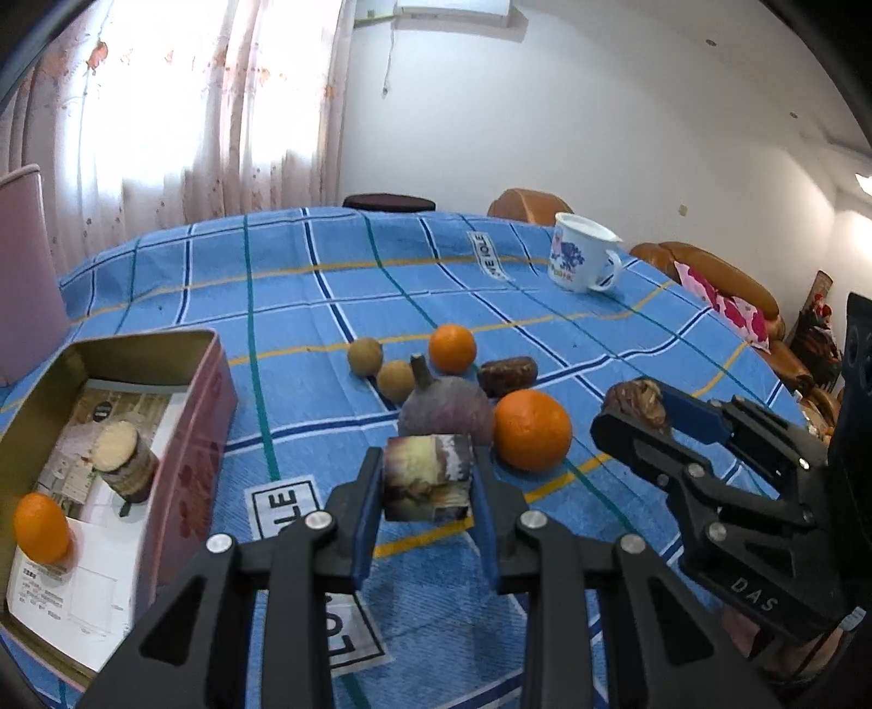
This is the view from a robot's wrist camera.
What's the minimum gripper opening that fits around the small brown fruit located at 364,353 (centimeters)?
2.3 cm.
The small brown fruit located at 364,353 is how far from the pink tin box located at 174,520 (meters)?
0.154 m.
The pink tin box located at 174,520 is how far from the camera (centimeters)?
9.0 cm.
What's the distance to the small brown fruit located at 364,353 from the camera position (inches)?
8.5 in.
